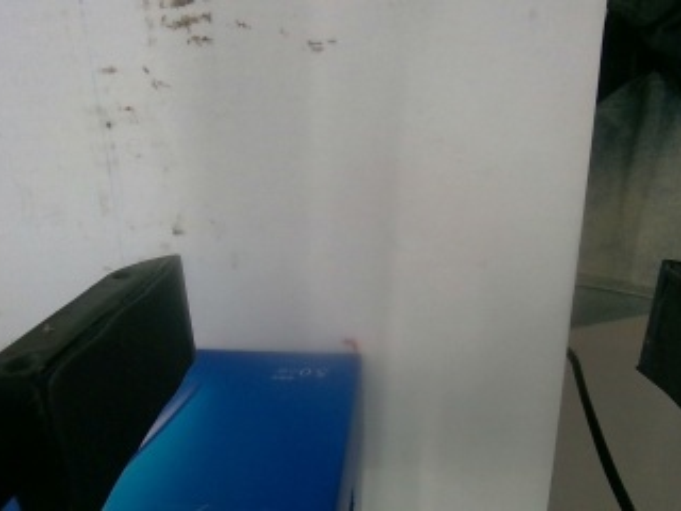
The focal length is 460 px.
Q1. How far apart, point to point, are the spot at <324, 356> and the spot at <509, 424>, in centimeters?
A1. About 14.0 centimeters.

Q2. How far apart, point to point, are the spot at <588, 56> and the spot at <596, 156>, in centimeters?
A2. About 17.7 centimeters.

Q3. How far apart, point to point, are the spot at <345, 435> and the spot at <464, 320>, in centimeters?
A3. About 11.3 centimeters.

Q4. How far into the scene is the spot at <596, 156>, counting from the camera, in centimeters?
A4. About 40.1 centimeters.

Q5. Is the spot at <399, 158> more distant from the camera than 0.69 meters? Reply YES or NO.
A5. NO.

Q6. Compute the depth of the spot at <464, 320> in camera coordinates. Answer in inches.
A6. About 11.8 inches.

